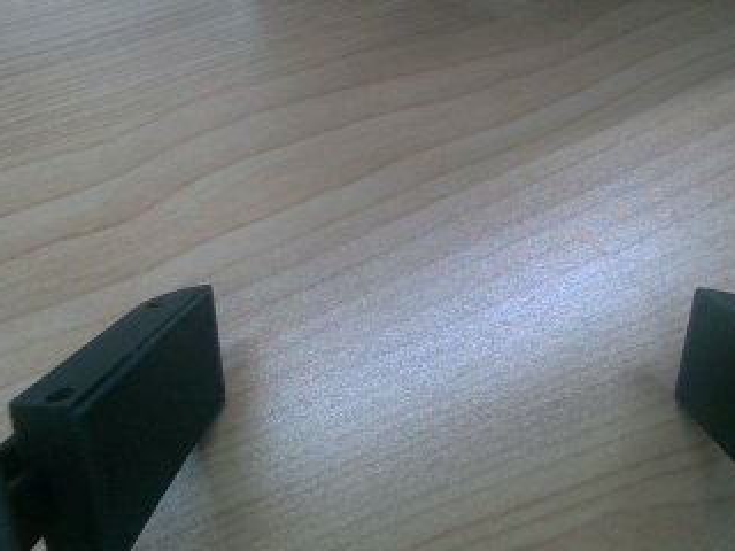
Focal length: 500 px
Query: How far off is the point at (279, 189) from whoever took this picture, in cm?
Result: 15.1 cm
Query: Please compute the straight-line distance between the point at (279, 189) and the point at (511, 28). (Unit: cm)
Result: 10.8 cm
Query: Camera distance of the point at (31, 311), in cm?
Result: 13.6 cm
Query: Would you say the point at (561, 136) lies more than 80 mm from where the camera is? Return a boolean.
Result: true
